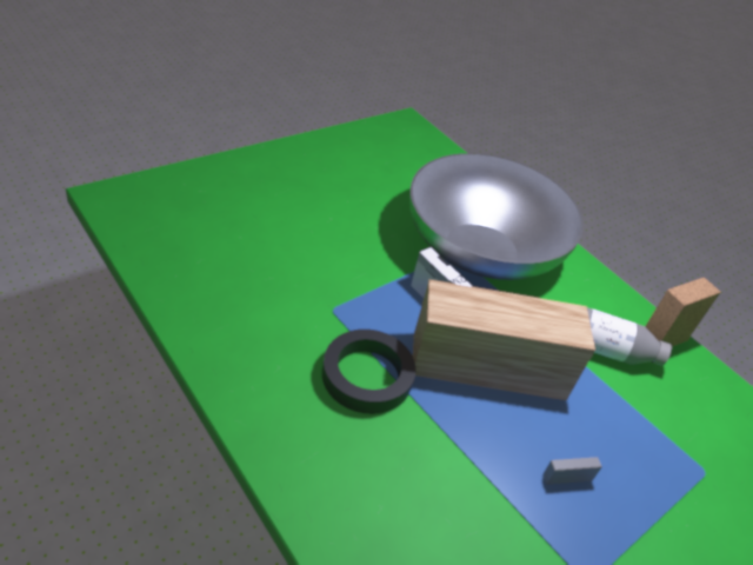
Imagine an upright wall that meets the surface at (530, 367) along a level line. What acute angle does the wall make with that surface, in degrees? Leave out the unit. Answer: 0
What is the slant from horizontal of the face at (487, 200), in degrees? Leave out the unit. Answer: 38
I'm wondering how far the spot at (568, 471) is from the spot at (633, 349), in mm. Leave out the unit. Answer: 215
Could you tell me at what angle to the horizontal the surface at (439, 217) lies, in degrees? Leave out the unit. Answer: 33
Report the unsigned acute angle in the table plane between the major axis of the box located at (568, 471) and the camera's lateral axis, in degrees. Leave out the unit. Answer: 10
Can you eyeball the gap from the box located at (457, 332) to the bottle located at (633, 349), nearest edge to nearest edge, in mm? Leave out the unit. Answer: 16
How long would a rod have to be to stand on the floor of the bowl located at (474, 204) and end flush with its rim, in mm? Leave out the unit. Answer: 81
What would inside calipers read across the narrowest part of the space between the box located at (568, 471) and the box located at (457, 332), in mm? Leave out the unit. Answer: 97
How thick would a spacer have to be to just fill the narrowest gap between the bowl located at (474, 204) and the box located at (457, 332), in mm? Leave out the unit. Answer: 70
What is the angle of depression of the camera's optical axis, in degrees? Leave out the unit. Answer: 43
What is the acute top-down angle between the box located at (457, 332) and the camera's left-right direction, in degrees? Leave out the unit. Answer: 5
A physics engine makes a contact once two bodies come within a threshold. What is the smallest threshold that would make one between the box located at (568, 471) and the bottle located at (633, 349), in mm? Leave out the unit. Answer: 174
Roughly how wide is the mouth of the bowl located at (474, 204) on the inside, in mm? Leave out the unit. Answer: 242
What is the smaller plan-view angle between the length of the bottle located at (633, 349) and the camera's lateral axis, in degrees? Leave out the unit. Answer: 18
